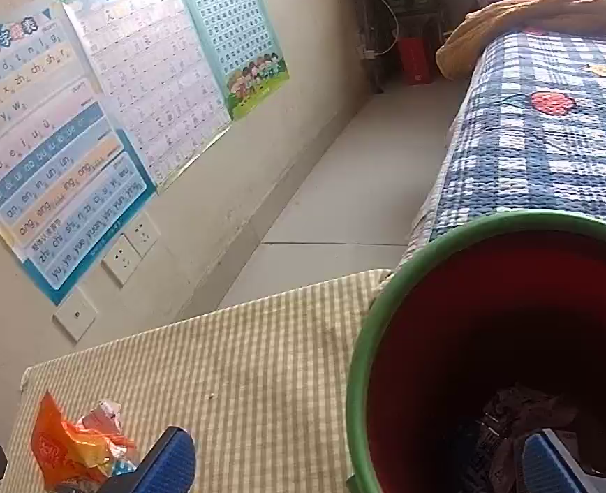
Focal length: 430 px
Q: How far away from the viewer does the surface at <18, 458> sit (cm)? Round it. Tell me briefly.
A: From the lens, the surface at <18, 458> is about 43 centimetres away.
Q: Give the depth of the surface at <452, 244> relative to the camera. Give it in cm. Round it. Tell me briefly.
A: The surface at <452, 244> appears at a camera distance of 27 centimetres.
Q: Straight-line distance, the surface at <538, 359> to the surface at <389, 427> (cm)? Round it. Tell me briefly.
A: Between the surface at <538, 359> and the surface at <389, 427>, the distance is 19 centimetres.
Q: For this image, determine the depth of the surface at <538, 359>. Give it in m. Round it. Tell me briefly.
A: The surface at <538, 359> lies at roughly 0.36 metres from the camera.
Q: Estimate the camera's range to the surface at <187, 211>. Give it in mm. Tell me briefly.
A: Seen from the camera, the surface at <187, 211> lies at a depth of 1171 millimetres.
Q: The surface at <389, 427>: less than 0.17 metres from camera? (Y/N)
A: N
